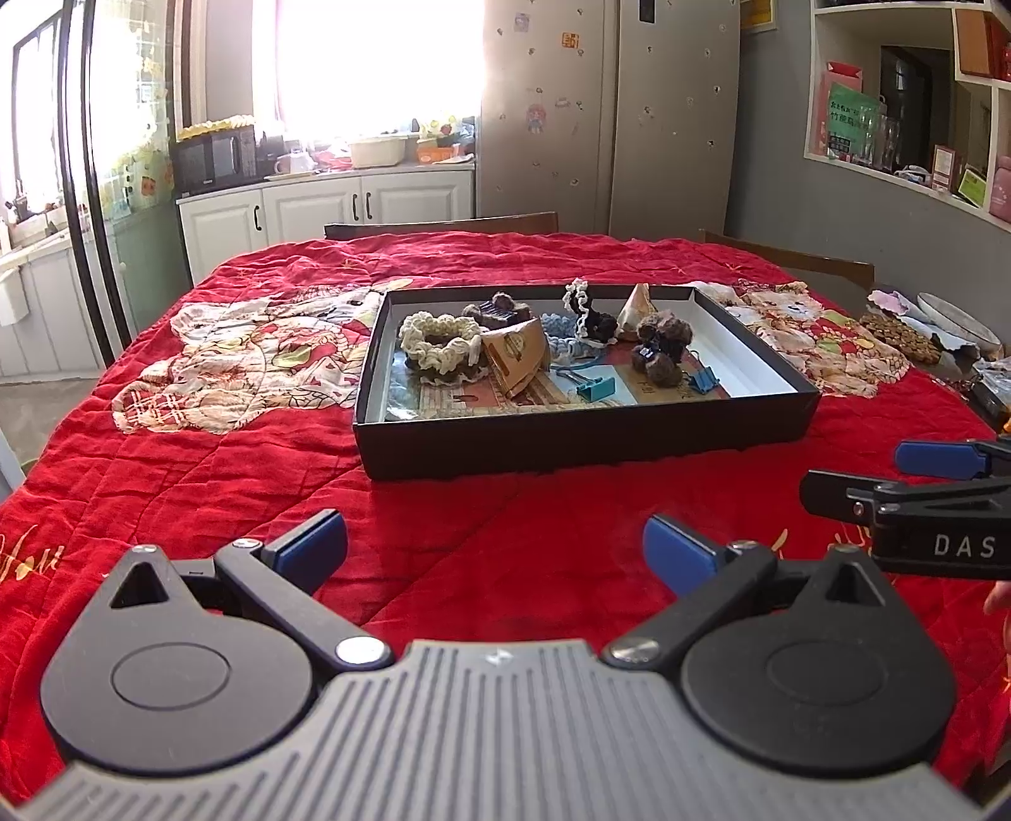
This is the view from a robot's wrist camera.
If the arm on the image's left takes whichever of the two is further left, which does it take, the blue binder clip at (705, 381) or the tan paper wedge?
The tan paper wedge
If I push the blue binder clip at (705, 381) from its right side, will it move toward the centre or away from the centre of the photo?
Toward the centre
